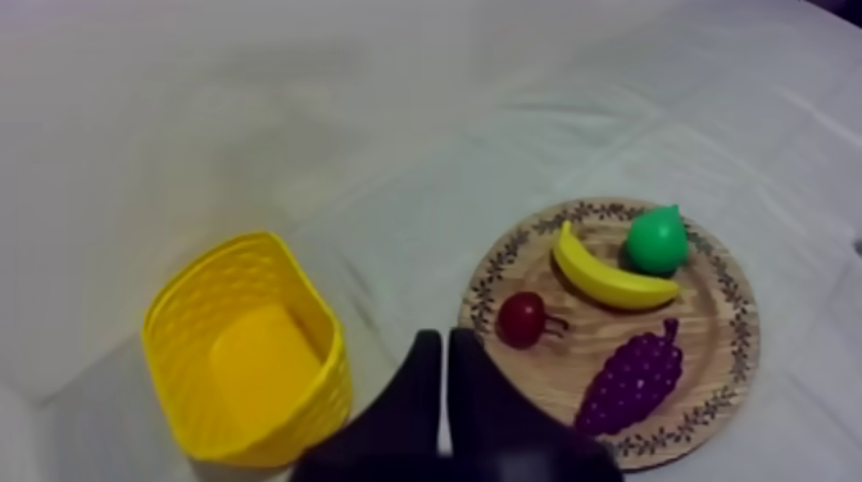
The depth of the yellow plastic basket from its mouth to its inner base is 4in.
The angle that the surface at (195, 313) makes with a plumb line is 6 degrees.
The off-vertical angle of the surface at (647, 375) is 77 degrees.
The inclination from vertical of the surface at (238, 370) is 88 degrees.
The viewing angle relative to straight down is 41 degrees.
